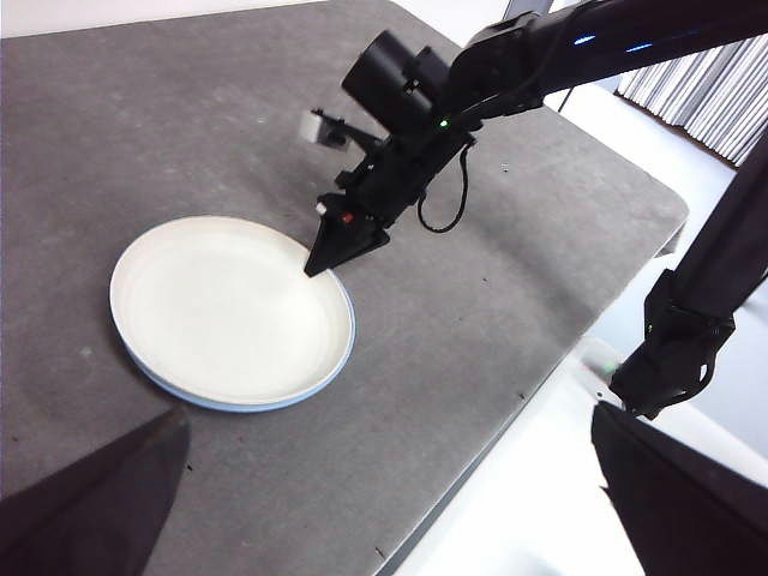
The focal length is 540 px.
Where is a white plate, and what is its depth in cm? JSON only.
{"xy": [222, 318], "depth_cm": 50.1}
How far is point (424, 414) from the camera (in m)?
0.509
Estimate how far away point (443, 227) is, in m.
0.708
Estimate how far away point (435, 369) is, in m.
0.549
